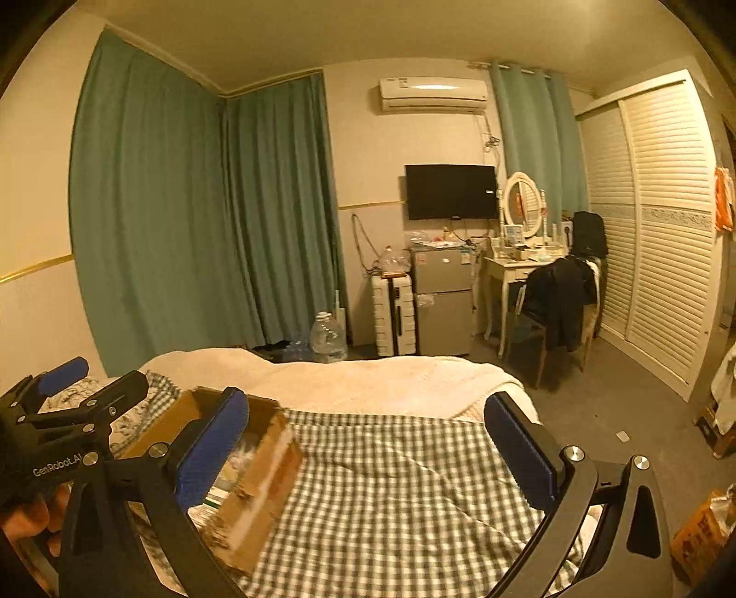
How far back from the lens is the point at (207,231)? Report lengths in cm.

183.8 centimetres

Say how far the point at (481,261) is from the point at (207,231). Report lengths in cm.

213.7 centimetres

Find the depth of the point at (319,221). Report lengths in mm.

2195 millimetres

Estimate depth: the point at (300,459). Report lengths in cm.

46.1 centimetres

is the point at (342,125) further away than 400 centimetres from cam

No

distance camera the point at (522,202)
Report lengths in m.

1.917 metres

